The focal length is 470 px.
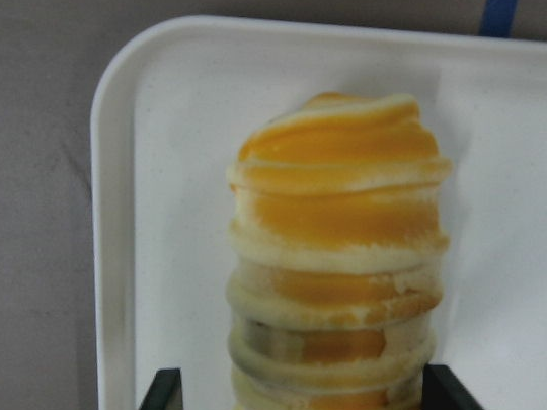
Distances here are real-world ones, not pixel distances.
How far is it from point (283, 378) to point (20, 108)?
119 mm

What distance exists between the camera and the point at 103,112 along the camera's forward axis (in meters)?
0.142

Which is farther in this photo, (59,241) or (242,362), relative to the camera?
(59,241)

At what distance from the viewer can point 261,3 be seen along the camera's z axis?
0.148 metres

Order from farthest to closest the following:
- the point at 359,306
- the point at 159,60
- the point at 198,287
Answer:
1. the point at 198,287
2. the point at 159,60
3. the point at 359,306

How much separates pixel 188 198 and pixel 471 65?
10.1 cm

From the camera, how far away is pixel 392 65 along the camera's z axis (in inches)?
5.93

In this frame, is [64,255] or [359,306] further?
[64,255]

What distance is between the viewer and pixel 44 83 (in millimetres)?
151

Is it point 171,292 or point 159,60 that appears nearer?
point 159,60

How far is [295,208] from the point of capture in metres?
0.123

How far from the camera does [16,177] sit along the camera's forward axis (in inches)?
6.23

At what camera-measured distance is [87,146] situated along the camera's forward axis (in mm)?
157

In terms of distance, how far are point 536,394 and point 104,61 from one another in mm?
201

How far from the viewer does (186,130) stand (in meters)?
0.154

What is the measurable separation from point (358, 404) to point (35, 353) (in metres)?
0.122

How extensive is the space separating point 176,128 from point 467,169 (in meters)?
0.098

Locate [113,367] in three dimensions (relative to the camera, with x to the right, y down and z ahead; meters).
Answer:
(-0.058, 0.059, 0.169)

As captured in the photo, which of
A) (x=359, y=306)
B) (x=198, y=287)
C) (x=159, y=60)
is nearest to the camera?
(x=359, y=306)

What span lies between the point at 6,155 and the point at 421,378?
0.153 m

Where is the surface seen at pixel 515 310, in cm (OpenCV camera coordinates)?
(8.9, 3.9, 17.5)

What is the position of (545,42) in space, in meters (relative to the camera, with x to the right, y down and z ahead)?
(0.087, -0.053, 0.153)

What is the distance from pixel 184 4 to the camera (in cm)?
14.7
